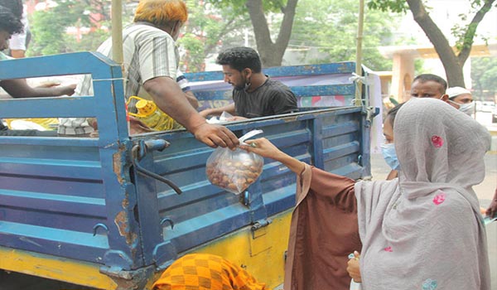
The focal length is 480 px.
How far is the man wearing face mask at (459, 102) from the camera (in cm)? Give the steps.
Endpoints: (446, 90), (474, 106)
Physical span ≈ 30.0 cm
Span in the image = √((474 - 446)² + (106 - 90)²) = 32 px
Depth = focal length · physical span / span in the image = 480 · 30.0 / 32 = 450.0 cm
